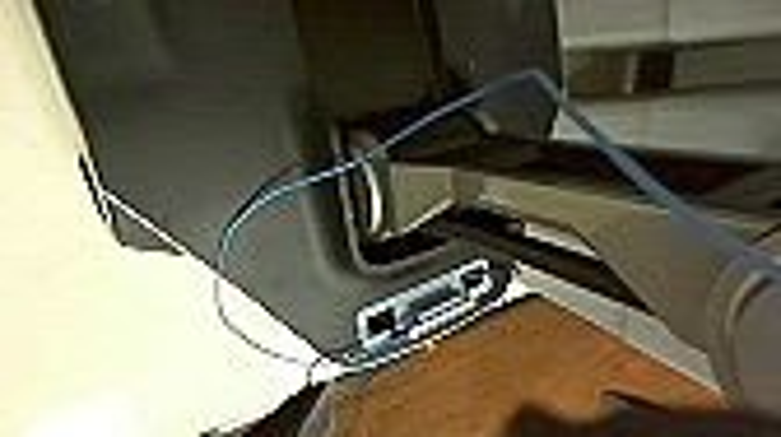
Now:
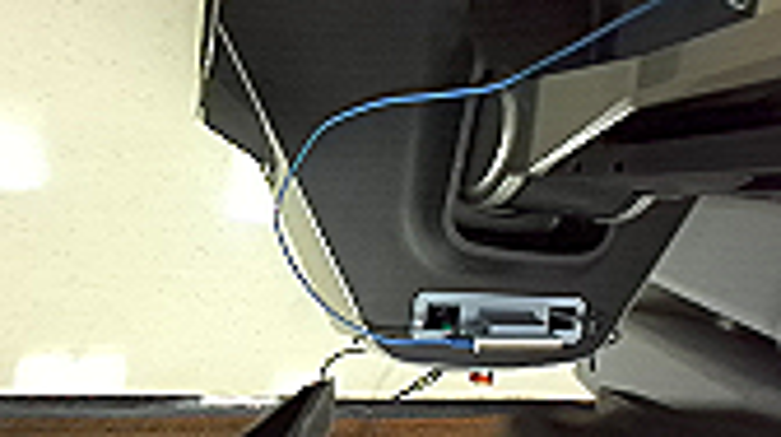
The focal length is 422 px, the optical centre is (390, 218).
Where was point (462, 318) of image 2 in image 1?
[397, 315]
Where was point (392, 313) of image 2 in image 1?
[341, 337]
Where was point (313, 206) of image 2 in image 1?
[248, 292]
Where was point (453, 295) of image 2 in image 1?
[383, 303]
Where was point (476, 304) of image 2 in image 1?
[404, 300]
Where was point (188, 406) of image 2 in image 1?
out of view
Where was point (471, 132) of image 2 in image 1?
[349, 189]
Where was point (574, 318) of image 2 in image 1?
[482, 274]
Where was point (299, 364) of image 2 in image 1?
[289, 370]
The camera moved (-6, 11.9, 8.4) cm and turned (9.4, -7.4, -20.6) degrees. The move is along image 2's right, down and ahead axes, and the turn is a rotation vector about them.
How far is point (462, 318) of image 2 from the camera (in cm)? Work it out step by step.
Match in image 1: (397, 315)
Lens distortion: small
Without the rotation = (397, 315) rotated by (-9.4, 7.4, 20.6) degrees = (403, 397)
Parallax in y = 397 - 318 = 79 px
Pixels from centre = 397 - 218 = 179 px
Depth = (focal length * move down - pixels from centre * move ahead) / parallax = (422 * 11.9 - 179 * 8.4) / 79 = (5021.8 - 1503.6) / 79 = 3518.2 / 79 = 44.5 cm
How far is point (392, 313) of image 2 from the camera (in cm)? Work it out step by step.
Match in image 1: (341, 337)
Lens distortion: small
Without the rotation = (341, 337) rotated by (-9.4, 7.4, 20.6) degrees = (340, 396)
Parallax in y = 396 - 313 = 83 px
Pixels from centre = 396 - 218 = 178 px
Depth = (focal length * move down - pixels from centre * move ahead) / parallax = (422 * 11.9 - 178 * 8.4) / 83 = (5021.8 - 1495.2) / 83 = 3526.6 / 83 = 42.5 cm
